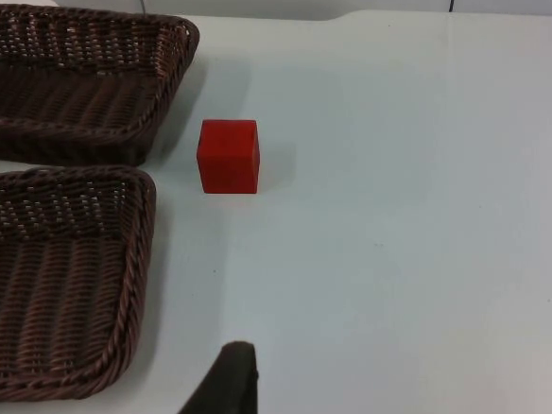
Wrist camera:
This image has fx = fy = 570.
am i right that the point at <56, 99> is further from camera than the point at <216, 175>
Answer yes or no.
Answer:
yes
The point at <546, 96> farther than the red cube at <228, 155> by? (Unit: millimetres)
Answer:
103mm
